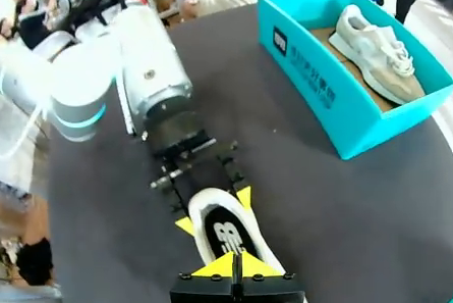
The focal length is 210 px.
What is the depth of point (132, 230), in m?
0.339
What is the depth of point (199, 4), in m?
0.819
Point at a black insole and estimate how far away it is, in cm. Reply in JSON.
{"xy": [227, 235], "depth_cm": 25.3}
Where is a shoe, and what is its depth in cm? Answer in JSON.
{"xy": [383, 60], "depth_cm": 32.8}
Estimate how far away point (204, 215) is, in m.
0.247
